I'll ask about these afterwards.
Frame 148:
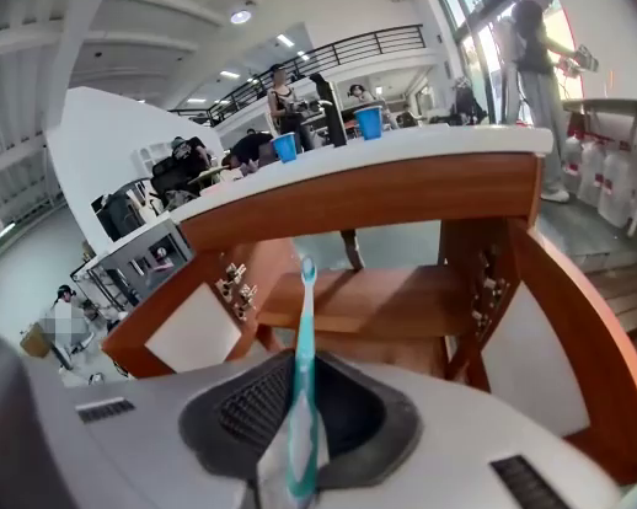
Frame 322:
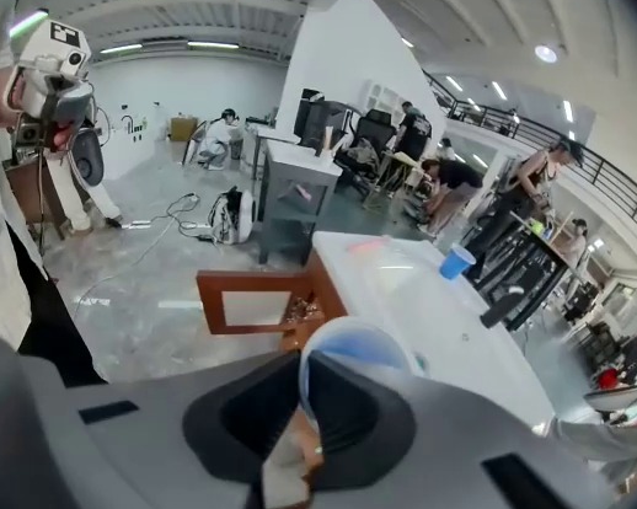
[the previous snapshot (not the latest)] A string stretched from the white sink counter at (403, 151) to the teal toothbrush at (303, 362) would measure 202 mm.
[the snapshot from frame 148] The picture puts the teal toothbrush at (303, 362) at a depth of 102 mm.
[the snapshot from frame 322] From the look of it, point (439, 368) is 338 mm from the camera.
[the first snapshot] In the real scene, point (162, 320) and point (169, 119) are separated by 5140 mm, point to point.
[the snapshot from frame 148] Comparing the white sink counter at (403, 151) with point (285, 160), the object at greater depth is point (285, 160).
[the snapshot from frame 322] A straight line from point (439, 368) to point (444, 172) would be 2202 mm long.
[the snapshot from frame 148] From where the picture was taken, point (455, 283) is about 399 mm away.
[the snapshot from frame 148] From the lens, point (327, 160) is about 190 mm away.
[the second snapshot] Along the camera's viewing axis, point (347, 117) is 2102 mm out.
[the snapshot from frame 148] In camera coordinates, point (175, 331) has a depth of 266 mm.
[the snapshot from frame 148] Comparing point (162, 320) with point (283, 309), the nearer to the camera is point (162, 320).
